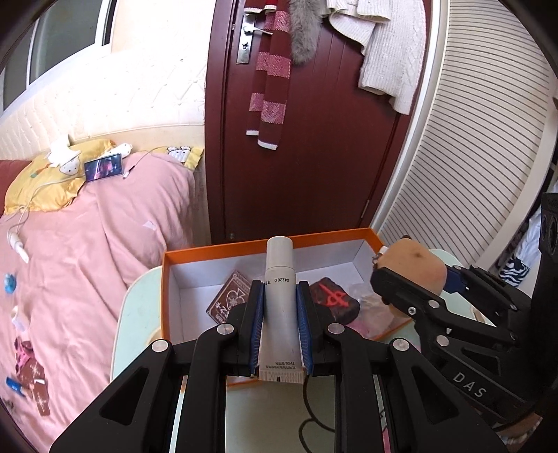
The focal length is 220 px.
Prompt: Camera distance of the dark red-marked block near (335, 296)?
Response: about 21.1 cm

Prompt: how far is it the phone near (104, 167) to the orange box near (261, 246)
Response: about 68.3 cm

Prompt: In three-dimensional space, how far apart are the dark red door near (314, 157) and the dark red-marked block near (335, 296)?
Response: about 70.3 cm

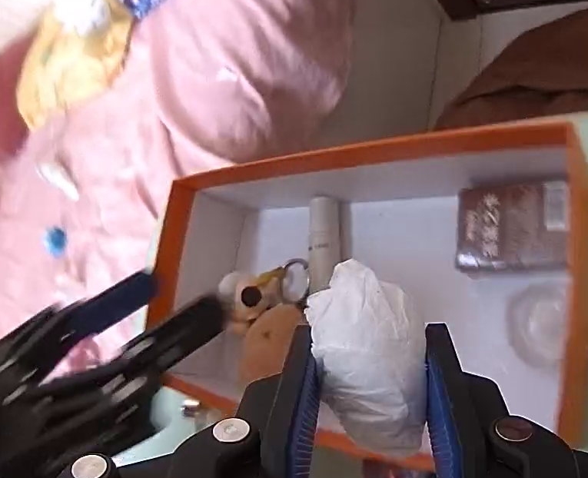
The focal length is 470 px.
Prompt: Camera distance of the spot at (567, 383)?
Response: about 13.3 cm

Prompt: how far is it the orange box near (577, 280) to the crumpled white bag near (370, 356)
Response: about 8.7 cm

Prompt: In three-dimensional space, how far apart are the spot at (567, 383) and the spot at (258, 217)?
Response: about 24.0 cm

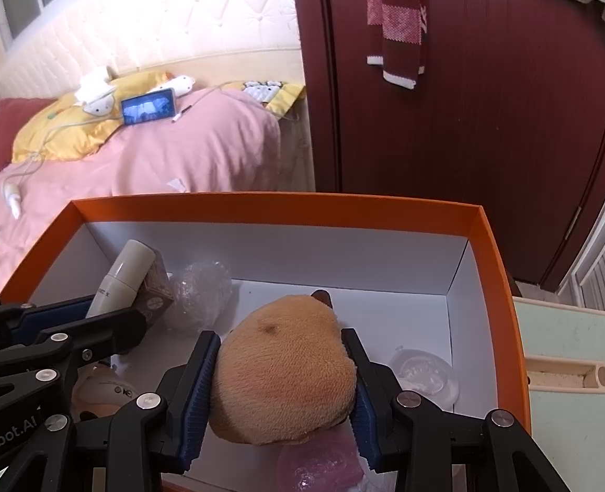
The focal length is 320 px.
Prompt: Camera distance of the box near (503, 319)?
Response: about 9.9 cm

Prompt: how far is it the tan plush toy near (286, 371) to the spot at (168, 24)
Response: about 94.3 cm

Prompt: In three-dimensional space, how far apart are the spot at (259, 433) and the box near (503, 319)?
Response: about 9.2 cm

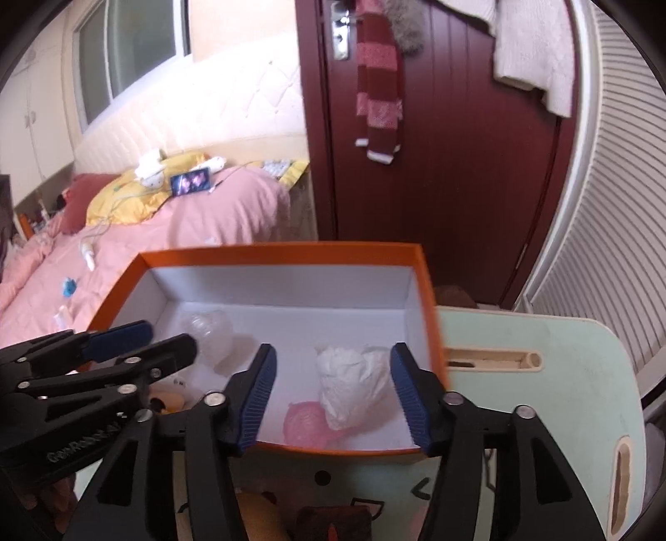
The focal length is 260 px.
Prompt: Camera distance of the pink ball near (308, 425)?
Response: about 14.0 cm

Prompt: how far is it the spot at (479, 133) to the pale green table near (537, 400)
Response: about 67.7 cm

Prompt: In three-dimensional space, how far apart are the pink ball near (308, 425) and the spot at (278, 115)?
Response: about 79.8 cm

